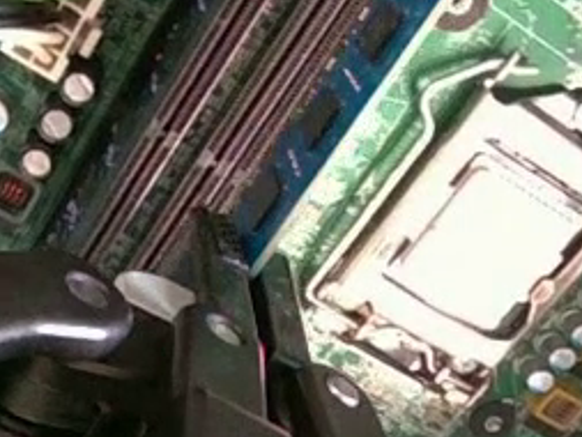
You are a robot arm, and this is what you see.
The width of the processor socket is 64 mm.
As the crow flies, the motherboard at (562, 146) to the processor socket at (491, 226) is 22 mm.
